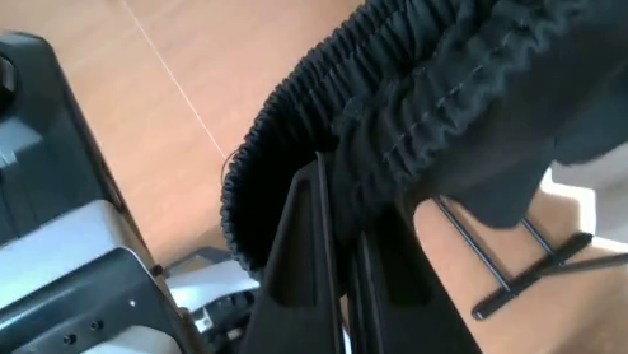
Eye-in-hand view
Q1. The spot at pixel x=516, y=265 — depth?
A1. It's roughly 119.7 centimeters from the lens.

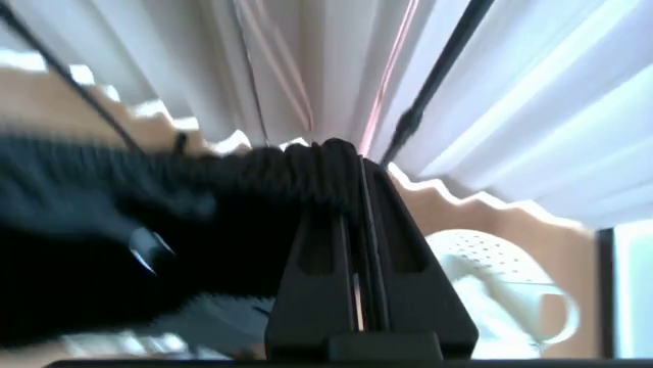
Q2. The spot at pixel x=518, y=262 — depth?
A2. It's roughly 101.2 centimeters from the lens.

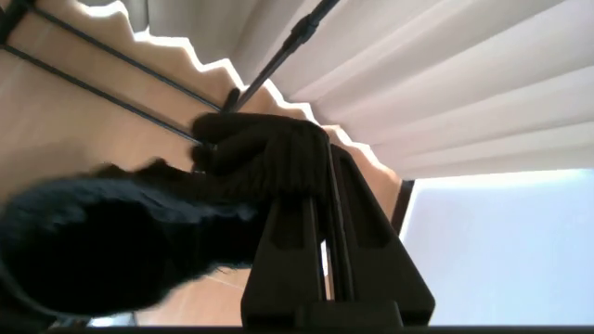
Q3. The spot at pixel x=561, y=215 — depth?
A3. It's roughly 96.8 centimeters from the lens.

